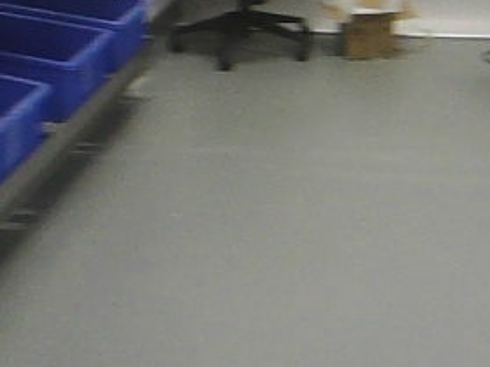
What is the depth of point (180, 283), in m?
1.94
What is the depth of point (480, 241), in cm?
203.7
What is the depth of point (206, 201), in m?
2.34
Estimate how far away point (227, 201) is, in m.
2.35
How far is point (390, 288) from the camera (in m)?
1.93
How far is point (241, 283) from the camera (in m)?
1.95
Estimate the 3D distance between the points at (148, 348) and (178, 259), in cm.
35.5
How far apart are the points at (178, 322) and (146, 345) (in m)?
0.11
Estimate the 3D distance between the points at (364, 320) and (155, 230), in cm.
66.1
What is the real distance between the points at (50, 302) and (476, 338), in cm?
89.4
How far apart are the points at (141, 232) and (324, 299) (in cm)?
57.7
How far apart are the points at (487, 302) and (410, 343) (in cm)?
23.6
